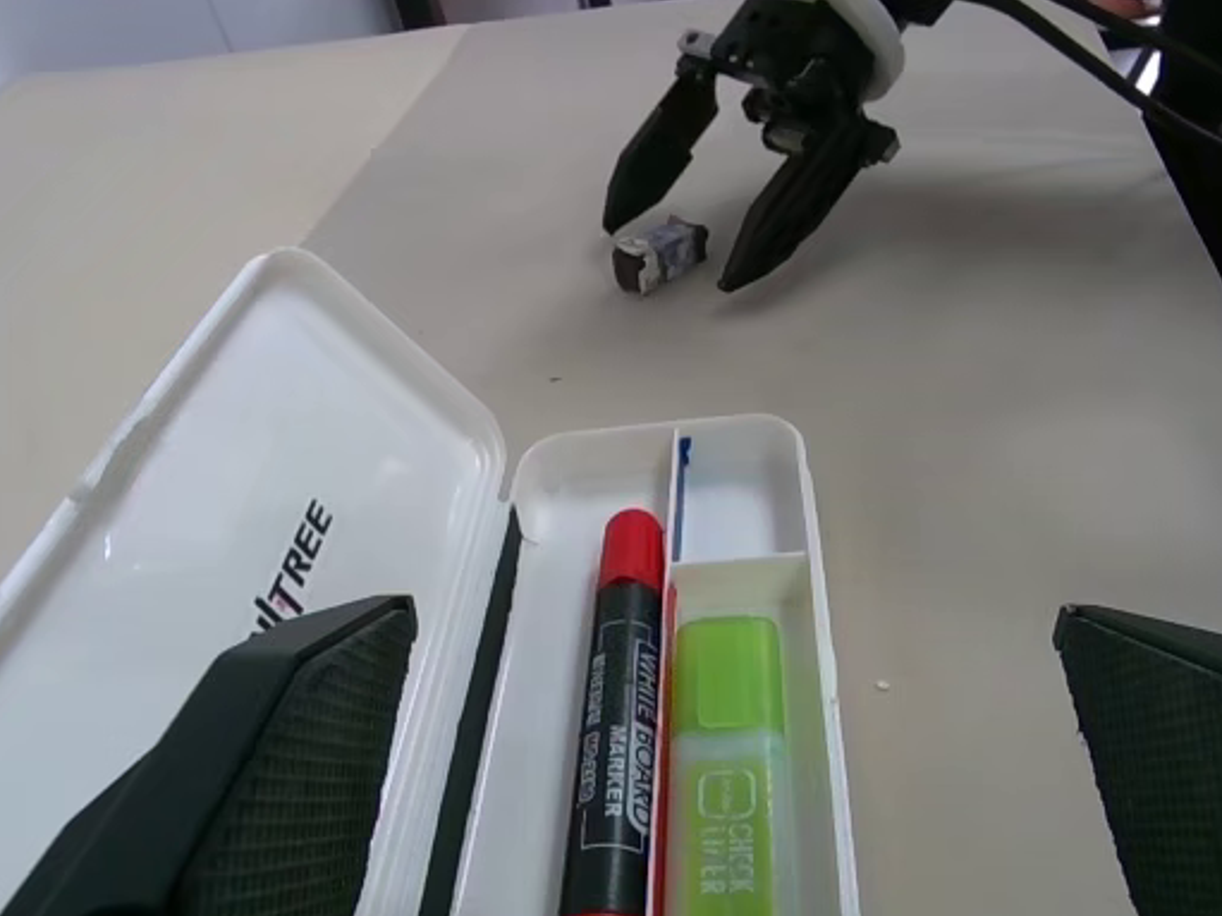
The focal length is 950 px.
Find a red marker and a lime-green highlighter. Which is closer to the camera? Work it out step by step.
Red marker: pixel (608, 737), depth ≈ 21.7 cm
Lime-green highlighter: pixel (735, 864), depth ≈ 19.3 cm
Depths: 19.3 < 21.7
Answer: lime-green highlighter
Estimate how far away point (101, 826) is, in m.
0.062
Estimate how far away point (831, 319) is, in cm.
33.7
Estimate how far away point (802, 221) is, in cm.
34.5
